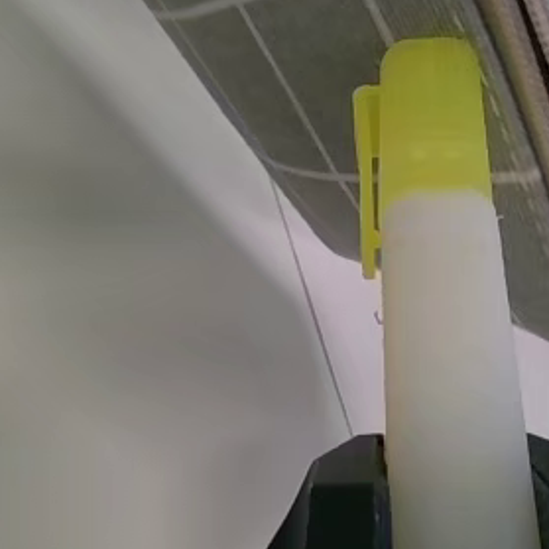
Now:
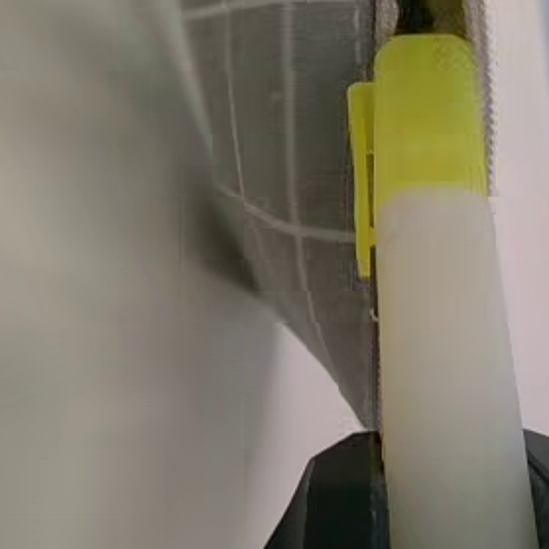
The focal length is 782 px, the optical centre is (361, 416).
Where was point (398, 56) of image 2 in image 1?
moved
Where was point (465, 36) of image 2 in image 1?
moved
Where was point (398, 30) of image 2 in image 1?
moved
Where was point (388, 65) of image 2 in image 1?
moved
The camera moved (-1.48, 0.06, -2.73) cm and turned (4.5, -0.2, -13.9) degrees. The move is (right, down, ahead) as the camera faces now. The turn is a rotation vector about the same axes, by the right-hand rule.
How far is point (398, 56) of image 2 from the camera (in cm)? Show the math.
In image 1: it moved, so can't triangulate
Depth ≈ 9.8 cm
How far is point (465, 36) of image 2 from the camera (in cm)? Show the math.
In image 1: it moved, so can't triangulate
Depth ≈ 9.9 cm
